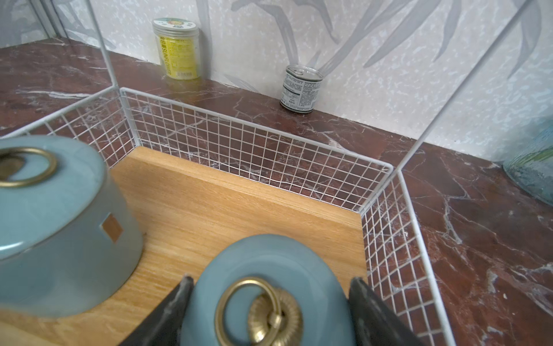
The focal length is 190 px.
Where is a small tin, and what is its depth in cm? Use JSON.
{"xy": [301, 90], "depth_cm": 36.6}
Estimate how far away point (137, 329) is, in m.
0.064
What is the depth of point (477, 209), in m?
0.291
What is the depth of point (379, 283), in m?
0.182
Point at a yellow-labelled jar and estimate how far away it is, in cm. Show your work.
Pixel: (177, 50)
Edge pixels: (157, 50), (199, 47)
Size in pixels = √((199 - 157)² + (50 - 47)²) = 42 px
True size ≈ 8.0 cm
Depth = focal length × true size / size in pixels = 190 × 8.0 / 42 = 36.2 cm
